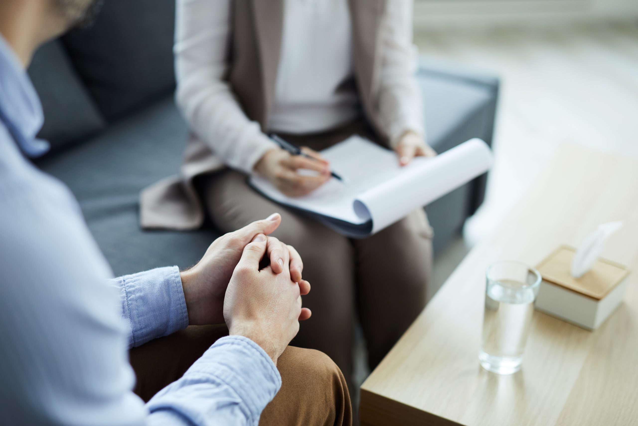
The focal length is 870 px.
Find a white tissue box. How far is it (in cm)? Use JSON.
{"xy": [580, 290], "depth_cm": 112.6}
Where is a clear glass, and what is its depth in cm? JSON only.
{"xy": [508, 314], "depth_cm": 106.2}
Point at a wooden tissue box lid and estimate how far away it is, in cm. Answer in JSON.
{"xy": [588, 280], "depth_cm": 115.2}
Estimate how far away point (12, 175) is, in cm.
73.6
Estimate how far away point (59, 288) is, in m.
0.741
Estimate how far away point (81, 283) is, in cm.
75.0
